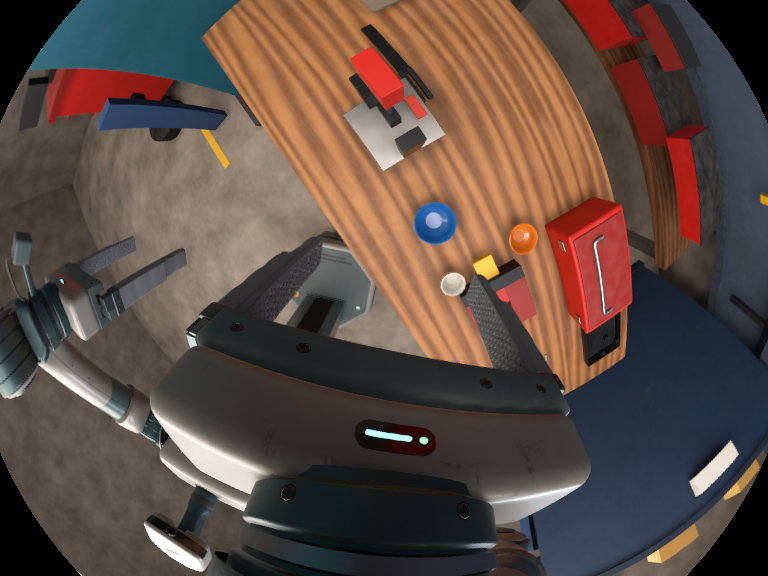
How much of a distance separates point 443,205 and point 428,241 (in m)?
0.102

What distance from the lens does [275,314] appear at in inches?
5.18

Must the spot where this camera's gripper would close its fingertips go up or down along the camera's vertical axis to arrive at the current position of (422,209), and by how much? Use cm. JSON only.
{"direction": "up", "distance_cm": 18.4}

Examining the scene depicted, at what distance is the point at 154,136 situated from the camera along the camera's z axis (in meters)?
1.128

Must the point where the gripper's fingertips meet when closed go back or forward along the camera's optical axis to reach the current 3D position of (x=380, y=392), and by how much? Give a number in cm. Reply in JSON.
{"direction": "back", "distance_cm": 14.4}

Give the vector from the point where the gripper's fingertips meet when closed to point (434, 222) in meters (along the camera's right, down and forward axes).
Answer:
(0.125, -0.160, 0.446)

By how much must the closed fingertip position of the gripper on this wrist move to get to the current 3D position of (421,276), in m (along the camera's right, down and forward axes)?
(0.099, -0.017, 0.526)

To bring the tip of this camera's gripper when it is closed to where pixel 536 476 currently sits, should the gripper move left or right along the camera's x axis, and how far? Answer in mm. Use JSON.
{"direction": "right", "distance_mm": 27}

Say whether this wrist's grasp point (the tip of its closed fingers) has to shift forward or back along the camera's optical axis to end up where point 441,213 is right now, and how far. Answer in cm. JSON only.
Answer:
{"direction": "forward", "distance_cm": 42.9}

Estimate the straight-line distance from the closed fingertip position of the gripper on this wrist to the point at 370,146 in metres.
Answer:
0.466

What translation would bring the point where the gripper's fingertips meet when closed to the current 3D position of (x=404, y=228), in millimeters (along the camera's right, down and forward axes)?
(45, -146, 468)

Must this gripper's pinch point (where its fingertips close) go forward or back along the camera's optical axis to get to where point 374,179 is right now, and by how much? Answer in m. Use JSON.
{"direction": "forward", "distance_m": 0.414}

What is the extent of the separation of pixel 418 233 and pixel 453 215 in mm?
101

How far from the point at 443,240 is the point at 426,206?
0.323ft

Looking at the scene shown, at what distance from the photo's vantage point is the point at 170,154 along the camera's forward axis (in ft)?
4.373

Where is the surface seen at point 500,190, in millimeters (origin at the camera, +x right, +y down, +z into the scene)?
(317, -265, 600)

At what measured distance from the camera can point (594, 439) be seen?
825mm

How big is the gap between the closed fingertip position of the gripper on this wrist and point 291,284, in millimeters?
91

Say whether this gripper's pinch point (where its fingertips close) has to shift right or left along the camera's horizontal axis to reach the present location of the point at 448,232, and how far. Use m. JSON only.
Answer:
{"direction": "right", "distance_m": 0.159}

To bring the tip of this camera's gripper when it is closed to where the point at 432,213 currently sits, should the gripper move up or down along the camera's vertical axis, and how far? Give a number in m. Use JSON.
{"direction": "up", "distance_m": 0.182}
